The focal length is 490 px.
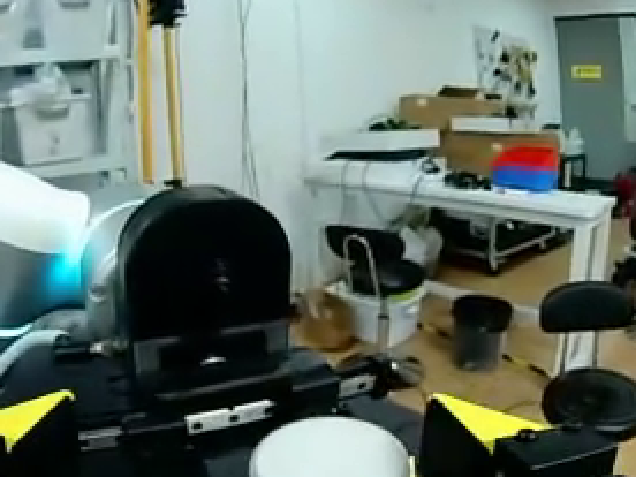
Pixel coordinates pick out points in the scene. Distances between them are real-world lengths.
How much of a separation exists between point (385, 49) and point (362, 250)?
6.120 feet

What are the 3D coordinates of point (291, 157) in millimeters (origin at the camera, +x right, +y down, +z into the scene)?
(-143, -447, 2667)

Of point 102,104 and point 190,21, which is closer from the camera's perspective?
point 102,104

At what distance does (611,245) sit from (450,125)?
1.75 meters

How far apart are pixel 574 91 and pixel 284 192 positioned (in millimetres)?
3924

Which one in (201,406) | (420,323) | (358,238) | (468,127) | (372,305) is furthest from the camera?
(468,127)

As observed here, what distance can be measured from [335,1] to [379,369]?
2.91m

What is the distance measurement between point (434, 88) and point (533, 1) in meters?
2.21

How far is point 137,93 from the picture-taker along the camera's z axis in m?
1.65

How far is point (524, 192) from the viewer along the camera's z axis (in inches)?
70.73

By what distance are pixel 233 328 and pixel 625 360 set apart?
2304mm

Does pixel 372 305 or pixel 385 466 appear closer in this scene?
pixel 385 466

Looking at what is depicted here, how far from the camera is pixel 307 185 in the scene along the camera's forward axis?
2.67m

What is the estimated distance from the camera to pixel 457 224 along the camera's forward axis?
3.19 m

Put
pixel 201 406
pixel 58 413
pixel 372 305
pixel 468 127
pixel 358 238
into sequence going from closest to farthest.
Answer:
pixel 58 413, pixel 201 406, pixel 358 238, pixel 372 305, pixel 468 127

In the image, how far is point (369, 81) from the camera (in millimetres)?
2951

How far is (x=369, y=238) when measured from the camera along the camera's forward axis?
1671 millimetres

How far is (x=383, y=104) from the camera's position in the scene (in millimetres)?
3057

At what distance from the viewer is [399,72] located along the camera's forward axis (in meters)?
3.12

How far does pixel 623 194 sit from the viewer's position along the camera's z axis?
171.36 inches

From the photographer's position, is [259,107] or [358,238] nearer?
[358,238]

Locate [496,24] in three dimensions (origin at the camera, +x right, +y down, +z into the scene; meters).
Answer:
(1.648, -1.896, 3.859)

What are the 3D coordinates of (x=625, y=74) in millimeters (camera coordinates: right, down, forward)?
(3320, -1700, 4199)
